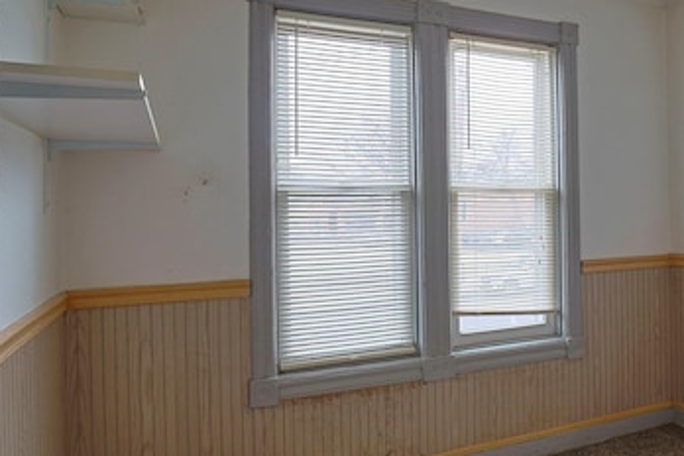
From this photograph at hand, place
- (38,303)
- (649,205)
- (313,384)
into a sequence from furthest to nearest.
(649,205) > (313,384) > (38,303)

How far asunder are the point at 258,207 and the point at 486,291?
125 centimetres

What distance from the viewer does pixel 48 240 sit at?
2.30 m

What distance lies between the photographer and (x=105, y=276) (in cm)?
257

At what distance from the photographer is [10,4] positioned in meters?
1.79

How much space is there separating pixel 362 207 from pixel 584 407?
5.61ft

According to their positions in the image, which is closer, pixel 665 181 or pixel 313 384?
pixel 313 384

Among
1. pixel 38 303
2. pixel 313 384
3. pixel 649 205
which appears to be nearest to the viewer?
pixel 38 303

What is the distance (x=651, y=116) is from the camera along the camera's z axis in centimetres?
329

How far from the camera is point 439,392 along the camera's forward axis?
9.67 feet

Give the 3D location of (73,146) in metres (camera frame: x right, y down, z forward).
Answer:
(-0.95, -0.30, 2.35)

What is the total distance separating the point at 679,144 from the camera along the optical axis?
326cm

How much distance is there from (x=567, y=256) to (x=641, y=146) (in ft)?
2.81

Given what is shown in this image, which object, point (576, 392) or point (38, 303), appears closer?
point (38, 303)

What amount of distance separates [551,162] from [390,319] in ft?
4.11

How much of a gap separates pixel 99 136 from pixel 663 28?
10.3 feet

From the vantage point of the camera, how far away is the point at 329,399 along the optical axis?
2.79 metres

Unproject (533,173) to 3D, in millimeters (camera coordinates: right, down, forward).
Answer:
(1059, -297, 3117)

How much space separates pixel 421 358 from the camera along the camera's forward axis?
2.91 metres

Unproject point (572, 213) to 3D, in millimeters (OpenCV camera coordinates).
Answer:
(1290, -80, 3128)

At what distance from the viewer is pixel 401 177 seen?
2896mm

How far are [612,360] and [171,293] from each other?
7.77ft
